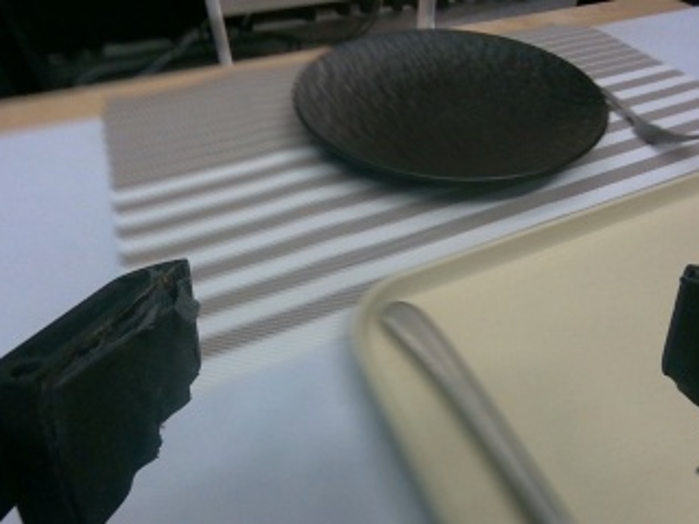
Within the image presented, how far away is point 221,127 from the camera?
0.33 m

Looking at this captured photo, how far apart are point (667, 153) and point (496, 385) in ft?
0.74

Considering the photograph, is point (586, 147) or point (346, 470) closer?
point (346, 470)

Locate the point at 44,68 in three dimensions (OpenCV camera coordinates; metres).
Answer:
(-0.829, -0.529, 1.359)

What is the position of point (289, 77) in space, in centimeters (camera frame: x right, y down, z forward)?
(-4.8, -14.9, 38.7)

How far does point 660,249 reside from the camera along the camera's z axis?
233 millimetres

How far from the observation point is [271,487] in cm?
16.7

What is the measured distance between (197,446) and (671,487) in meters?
0.17

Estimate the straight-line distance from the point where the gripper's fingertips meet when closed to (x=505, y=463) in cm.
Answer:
8.7

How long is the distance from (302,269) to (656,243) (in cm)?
18.4

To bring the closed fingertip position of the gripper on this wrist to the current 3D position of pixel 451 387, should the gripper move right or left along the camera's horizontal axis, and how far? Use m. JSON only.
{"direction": "right", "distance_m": 0.021}

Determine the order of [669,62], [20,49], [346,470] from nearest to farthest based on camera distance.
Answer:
[346,470], [669,62], [20,49]

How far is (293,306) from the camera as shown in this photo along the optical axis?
221 millimetres

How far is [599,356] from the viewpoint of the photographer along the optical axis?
0.19 meters

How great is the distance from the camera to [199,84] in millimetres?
390

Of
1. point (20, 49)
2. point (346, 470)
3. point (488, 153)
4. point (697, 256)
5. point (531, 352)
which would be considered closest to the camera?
point (346, 470)

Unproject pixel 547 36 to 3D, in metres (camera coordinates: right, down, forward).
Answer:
(0.190, -0.217, 0.440)

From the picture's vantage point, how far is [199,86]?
0.38m

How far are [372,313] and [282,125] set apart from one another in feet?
0.60

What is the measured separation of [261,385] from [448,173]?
151 millimetres

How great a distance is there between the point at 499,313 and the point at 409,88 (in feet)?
0.68

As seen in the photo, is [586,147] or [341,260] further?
[586,147]

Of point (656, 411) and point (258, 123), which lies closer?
point (656, 411)

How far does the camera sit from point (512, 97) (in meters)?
0.34

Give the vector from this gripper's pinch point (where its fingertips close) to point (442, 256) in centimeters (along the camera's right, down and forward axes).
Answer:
(2.5, -1.0, 10.8)

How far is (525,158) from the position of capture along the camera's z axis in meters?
0.27

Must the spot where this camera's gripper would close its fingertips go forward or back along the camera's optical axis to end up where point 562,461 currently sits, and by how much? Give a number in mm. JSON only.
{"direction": "forward", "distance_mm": 51}
